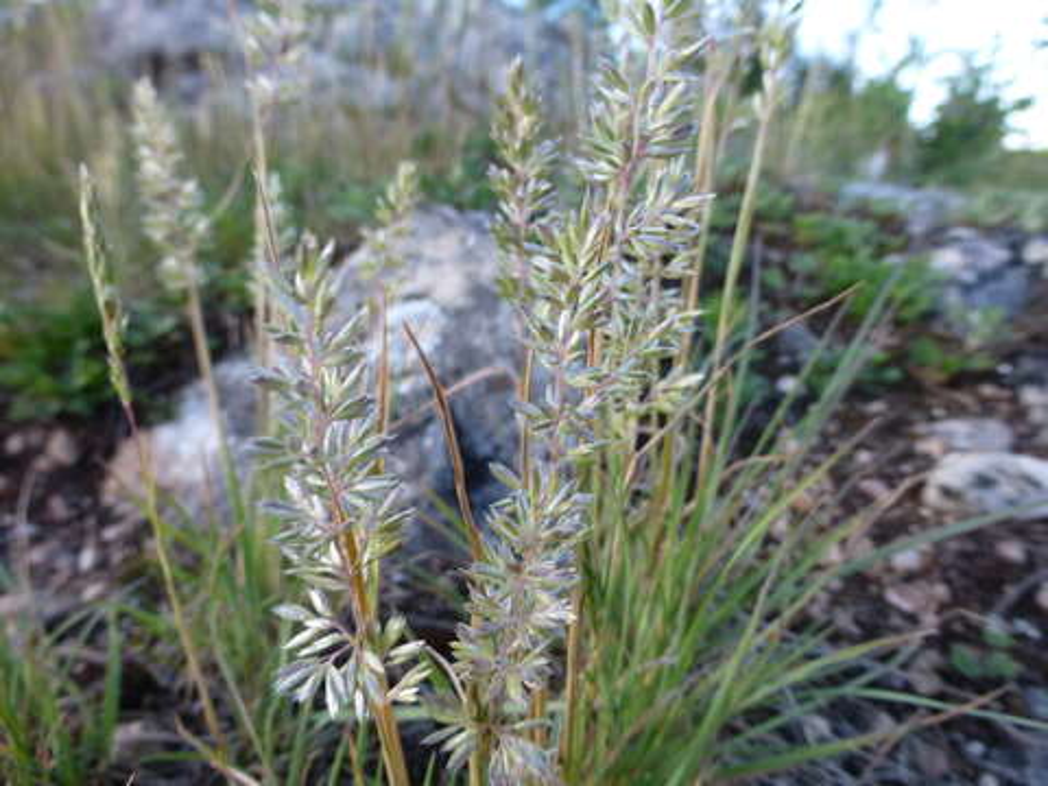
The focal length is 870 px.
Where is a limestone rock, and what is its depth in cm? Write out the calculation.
Location: (972, 435)
Opposite edges: (922, 431), (1014, 437)
Size in pixels = sqrt((1014 - 922)**2 + (437 - 431)**2) = 92 px
True size ~ 9.6 cm
Distance from the camera = focal length * true size / size in pixels = 870 * 9.6 / 92 = 90.8 cm
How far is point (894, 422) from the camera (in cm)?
94.8
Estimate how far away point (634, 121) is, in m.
0.390
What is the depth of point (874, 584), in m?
0.745
